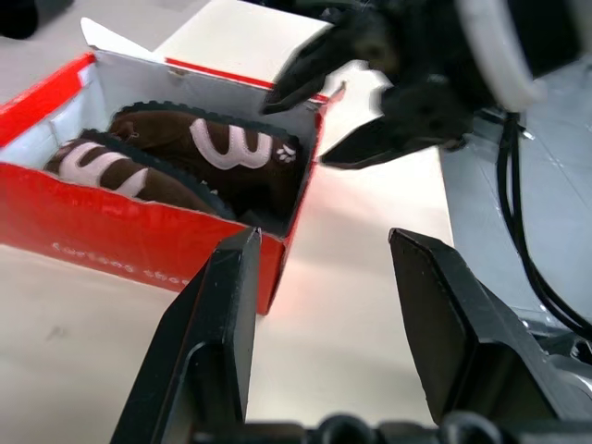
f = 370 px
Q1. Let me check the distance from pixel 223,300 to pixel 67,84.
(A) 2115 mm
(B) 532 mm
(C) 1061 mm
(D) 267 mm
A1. (D) 267 mm

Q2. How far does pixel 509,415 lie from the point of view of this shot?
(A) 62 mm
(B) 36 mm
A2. (A) 62 mm

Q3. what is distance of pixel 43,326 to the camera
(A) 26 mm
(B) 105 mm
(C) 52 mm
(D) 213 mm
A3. (D) 213 mm

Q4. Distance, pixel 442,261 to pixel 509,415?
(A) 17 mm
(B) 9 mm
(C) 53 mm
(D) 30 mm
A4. (D) 30 mm

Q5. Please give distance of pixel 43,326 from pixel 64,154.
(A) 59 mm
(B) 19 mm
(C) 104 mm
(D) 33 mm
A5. (C) 104 mm

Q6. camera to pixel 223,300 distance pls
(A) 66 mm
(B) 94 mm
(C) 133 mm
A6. (A) 66 mm

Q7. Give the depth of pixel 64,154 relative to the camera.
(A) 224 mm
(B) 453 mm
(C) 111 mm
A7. (A) 224 mm

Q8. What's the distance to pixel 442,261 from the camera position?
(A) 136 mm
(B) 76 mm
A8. (B) 76 mm

